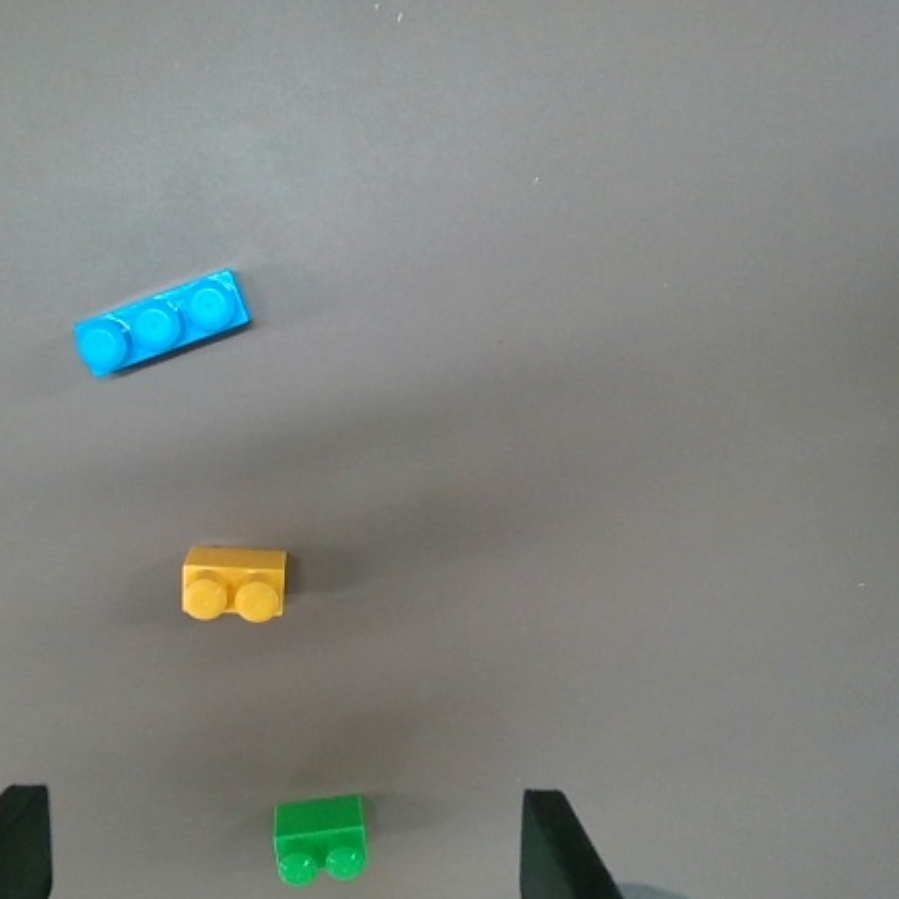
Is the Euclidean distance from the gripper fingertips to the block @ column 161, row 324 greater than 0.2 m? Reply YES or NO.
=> YES.
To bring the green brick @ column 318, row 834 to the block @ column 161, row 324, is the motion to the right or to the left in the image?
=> left
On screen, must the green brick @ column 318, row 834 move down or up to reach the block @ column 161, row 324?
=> up
